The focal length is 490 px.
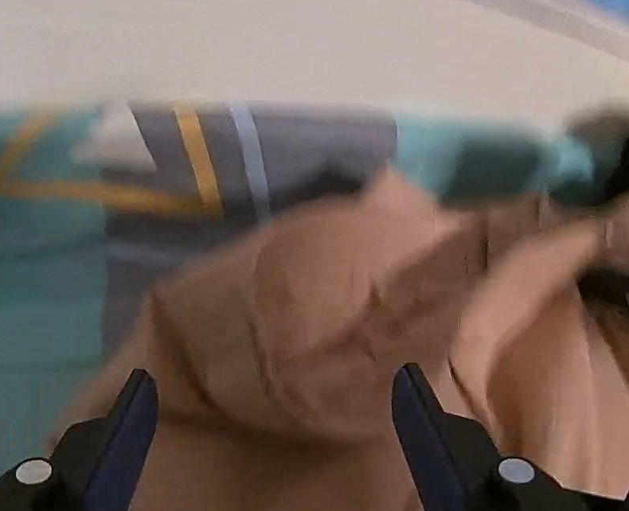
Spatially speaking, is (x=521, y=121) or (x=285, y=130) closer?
(x=285, y=130)

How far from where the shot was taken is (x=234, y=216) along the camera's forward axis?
269mm

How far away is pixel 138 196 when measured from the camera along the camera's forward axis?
9.56 inches

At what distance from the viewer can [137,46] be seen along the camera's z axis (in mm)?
196

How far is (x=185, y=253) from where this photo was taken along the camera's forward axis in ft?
0.831

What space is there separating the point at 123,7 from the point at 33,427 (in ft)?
0.590

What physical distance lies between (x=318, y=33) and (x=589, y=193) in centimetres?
27.3

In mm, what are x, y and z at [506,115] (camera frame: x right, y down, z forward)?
(126, -90, 295)

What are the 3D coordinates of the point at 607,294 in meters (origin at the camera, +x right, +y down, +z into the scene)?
(0.161, 0.021, 0.237)

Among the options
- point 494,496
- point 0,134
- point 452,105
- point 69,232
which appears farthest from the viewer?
point 452,105

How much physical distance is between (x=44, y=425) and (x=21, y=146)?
0.130 meters

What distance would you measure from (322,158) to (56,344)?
16.4 centimetres

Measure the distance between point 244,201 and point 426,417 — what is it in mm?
189

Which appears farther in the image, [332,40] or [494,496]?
[332,40]

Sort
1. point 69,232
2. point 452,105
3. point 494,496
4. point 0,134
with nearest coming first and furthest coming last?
point 494,496 < point 0,134 < point 69,232 < point 452,105

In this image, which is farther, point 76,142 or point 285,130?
point 285,130

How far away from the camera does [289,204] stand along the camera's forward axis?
0.906 ft

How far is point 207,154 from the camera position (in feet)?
0.789

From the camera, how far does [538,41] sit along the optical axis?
248 mm

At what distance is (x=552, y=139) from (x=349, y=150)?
0.169m

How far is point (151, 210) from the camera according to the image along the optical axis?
0.250 meters

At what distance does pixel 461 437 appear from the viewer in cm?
9.1

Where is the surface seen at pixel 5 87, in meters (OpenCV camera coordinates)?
(-0.142, -0.079, 0.188)
